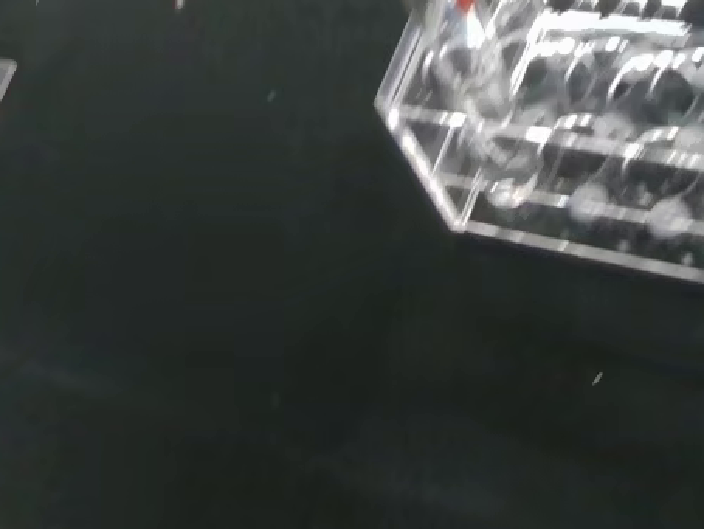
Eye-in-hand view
**Question:** I need to know: is the point at (438, 404) over 50 centimeters from the camera? Return a boolean.
**Answer:** False

**Question:** Can you tell how far the point at (496, 253) is from the camera?
**Answer:** ~29.4 centimeters.

**Question:** How far is the point at (496, 253) away from the point at (118, 366)?
**Answer:** ~13.4 centimeters.

**Question:** Camera distance of the point at (189, 261)?
**Answer:** ~33.3 centimeters.

**Question:** Depth of the point at (279, 303) from the viewer?
**Answer:** ~31.4 centimeters.

**Question:** How far away does the point at (282, 96) sit from the point where this was shot?
**Answer:** ~34.9 centimeters.

**Question:** Give me the range from the camera to the point at (214, 118).
**Answer:** ~35.6 centimeters.

**Question:** how far away is the point at (118, 366) from the camera in this shot
**Answer:** ~32.5 centimeters.

